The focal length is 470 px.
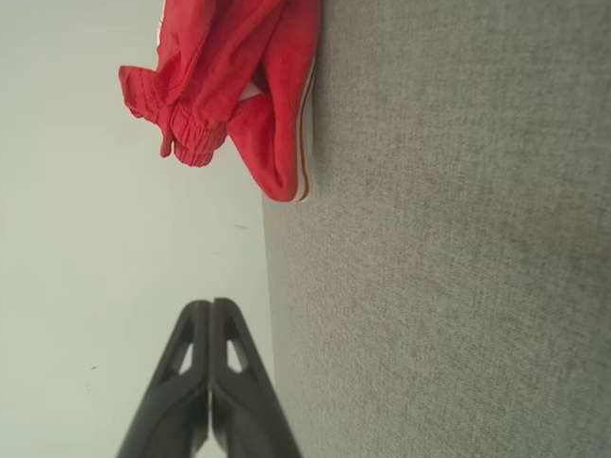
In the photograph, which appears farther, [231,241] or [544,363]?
[231,241]

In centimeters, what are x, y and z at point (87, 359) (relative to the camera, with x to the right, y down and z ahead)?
(-28.5, 17.2, 56.7)

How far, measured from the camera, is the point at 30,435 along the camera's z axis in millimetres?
562

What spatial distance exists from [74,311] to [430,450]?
51.4 centimetres

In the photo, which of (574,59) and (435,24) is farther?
(435,24)

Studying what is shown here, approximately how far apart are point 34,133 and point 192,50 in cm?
37.1

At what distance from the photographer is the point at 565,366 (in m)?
0.117

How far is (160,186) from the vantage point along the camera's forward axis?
541 millimetres

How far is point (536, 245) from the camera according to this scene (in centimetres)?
12.0

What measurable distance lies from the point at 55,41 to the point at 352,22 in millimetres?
394

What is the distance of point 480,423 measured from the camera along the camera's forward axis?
0.146 m

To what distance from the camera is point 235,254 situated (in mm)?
610

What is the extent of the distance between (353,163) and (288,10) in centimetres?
6.8

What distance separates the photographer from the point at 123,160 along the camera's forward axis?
0.515 metres

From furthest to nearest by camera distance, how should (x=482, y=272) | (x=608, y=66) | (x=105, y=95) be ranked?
1. (x=105, y=95)
2. (x=482, y=272)
3. (x=608, y=66)

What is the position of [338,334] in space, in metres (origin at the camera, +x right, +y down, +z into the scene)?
(0.016, 0.052, 0.234)

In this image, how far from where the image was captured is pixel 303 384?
298 millimetres

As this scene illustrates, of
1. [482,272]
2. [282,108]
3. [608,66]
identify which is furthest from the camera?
[282,108]

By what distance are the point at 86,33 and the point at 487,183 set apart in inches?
18.20

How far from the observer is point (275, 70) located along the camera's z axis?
20.1 centimetres

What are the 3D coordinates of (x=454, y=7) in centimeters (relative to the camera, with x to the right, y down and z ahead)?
(3.8, -5.8, 13.3)

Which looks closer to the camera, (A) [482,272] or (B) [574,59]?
(B) [574,59]

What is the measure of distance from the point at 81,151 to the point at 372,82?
16.56 inches
